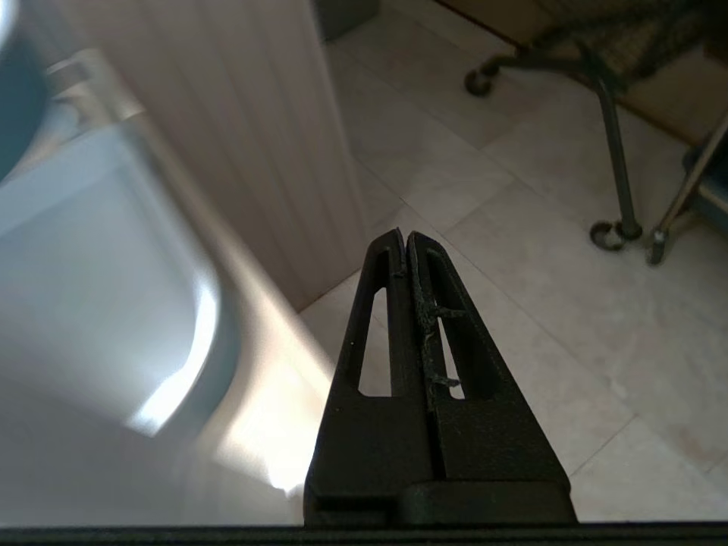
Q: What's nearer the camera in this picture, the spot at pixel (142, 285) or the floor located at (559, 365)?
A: spot at pixel (142, 285)
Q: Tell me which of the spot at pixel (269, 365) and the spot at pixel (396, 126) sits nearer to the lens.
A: spot at pixel (269, 365)
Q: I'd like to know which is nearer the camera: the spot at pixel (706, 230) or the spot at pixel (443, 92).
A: spot at pixel (706, 230)
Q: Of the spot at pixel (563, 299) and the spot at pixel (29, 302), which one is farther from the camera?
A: spot at pixel (563, 299)
